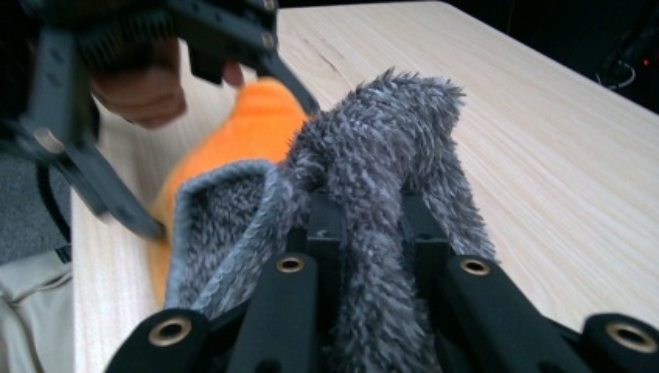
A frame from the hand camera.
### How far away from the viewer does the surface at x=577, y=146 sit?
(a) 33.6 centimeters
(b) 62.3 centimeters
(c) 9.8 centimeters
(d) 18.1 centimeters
a

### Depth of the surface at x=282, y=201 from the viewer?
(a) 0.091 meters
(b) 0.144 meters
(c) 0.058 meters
a

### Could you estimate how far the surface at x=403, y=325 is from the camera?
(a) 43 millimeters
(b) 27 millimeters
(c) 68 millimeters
c

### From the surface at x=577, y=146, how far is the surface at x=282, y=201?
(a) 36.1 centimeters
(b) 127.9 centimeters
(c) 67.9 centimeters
a

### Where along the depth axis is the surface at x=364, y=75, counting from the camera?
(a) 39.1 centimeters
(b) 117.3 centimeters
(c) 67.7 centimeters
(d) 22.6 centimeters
a

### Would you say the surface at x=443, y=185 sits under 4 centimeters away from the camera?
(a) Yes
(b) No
b

